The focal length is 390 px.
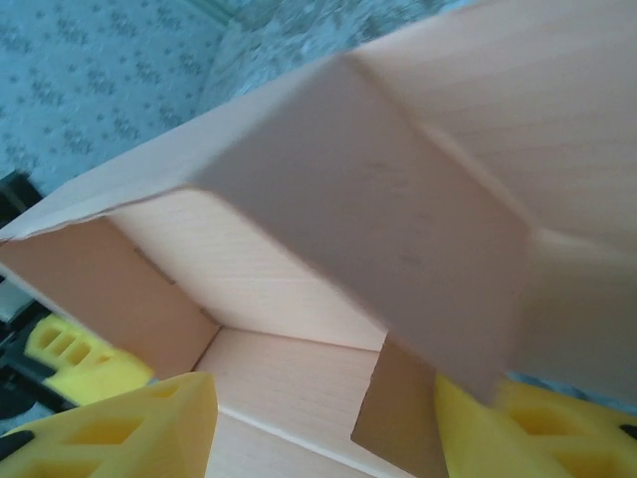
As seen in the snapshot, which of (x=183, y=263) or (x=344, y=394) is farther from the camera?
(x=183, y=263)

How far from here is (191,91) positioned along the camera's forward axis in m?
0.783

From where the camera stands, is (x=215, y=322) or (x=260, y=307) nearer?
(x=260, y=307)

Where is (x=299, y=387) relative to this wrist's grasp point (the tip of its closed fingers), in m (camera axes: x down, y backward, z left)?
(0.020, -0.051, 0.009)

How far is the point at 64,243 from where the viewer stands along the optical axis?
0.501ft

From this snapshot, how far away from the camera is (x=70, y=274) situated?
0.155 m

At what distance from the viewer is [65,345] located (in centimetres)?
17.6

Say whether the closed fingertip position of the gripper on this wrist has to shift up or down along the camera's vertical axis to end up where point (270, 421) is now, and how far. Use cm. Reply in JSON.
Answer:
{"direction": "down", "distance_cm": 3.1}

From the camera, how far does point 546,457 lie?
0.055m

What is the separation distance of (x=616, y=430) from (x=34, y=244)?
7.04 inches

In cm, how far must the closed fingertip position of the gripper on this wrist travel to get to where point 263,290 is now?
5.6

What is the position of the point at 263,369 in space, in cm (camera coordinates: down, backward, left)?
(5.4, -16.2, 2.4)

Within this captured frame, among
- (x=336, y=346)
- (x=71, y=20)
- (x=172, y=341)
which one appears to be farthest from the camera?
(x=71, y=20)

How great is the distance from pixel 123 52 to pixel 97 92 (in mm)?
91

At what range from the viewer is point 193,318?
0.630 ft

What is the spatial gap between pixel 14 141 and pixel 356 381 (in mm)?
750

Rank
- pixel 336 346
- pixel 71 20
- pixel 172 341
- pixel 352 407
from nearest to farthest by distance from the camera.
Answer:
pixel 352 407 < pixel 336 346 < pixel 172 341 < pixel 71 20

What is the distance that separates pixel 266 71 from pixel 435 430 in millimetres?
526

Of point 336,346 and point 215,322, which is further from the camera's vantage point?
point 215,322

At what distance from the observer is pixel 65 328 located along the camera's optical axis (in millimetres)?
180

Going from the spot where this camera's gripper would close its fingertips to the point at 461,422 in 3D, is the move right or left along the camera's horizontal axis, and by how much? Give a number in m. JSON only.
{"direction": "right", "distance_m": 0.027}

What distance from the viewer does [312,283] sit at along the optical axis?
4.80 inches

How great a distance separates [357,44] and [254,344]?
31.0 cm

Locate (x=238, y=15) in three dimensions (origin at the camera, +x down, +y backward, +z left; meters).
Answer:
(-0.419, -0.722, 0.153)

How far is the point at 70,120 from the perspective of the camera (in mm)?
675

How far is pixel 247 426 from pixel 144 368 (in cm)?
5.6

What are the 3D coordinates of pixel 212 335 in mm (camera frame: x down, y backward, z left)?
(49, -199, 55)
